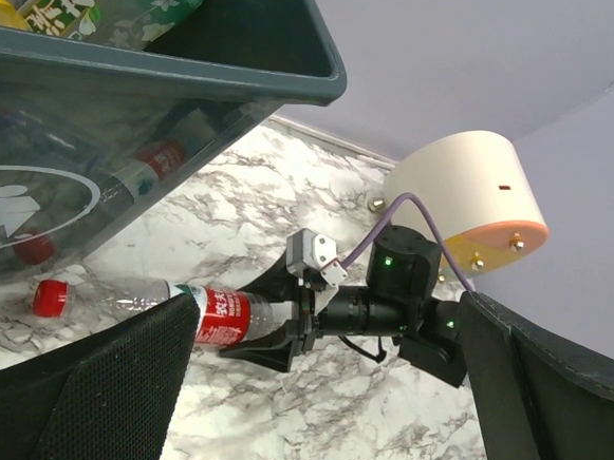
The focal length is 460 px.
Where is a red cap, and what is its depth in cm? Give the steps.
Position in the image: (50, 299)
Edge pixels: (45, 316), (55, 279)
Span in the image = sqrt((55 - 45)^2 + (316 - 279)^2) = 38 px
True span ≈ 3.2 cm
Depth = focal length * true span / span in the image = 460 * 3.2 / 38 = 38.7 cm
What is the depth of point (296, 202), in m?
0.714
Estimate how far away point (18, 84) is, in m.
0.151
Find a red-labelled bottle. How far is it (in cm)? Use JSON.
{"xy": [240, 318], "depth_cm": 48.2}
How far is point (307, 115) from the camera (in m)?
0.785
